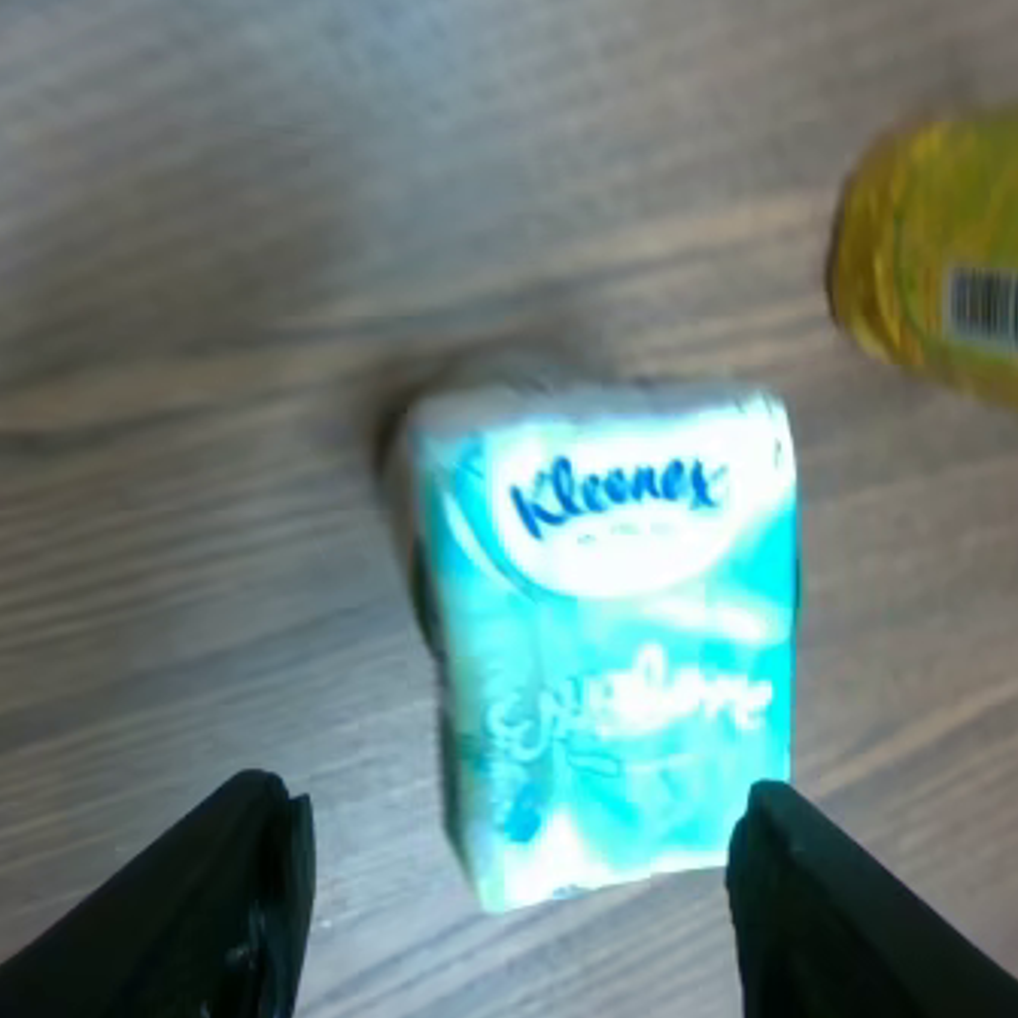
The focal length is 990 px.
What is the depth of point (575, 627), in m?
0.13
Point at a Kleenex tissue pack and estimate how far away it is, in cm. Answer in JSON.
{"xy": [597, 499], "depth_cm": 13.0}
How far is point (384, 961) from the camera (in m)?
0.28
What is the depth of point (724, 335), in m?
0.25
